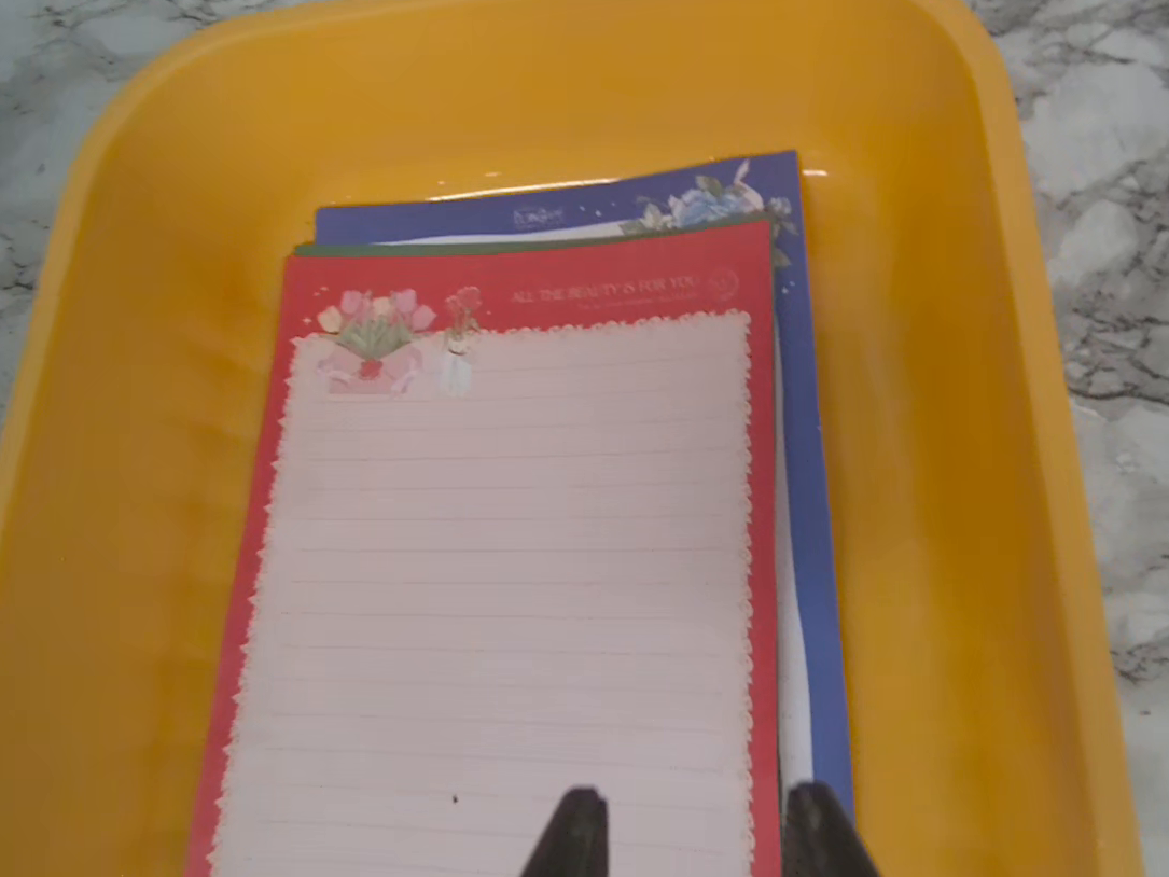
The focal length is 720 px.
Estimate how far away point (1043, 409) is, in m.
0.147
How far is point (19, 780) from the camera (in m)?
0.168
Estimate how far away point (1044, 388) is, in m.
0.148
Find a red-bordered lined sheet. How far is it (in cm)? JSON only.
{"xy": [501, 629], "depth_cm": 21.2}
